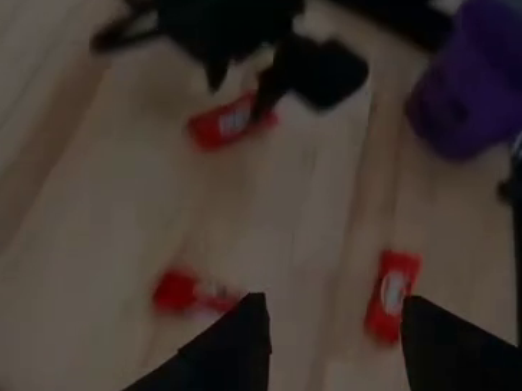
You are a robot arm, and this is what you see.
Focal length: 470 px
Operator: Tell me: right or left, which way does the red candy bar @ (400, 265) have to move to be centred across the width of the photo? Answer in JSON.
Robot: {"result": "left"}
Operator: In the image, to move the red candy bar @ (400, 265) to the purple bucket @ (495, 84), is the direction down or up? Answer in JSON.
Robot: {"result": "up"}
Operator: Which horizontal direction does the purple bucket @ (495, 84) take toward the red candy bar @ (400, 265) in this image, right or left? Answer in JSON.
Robot: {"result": "left"}
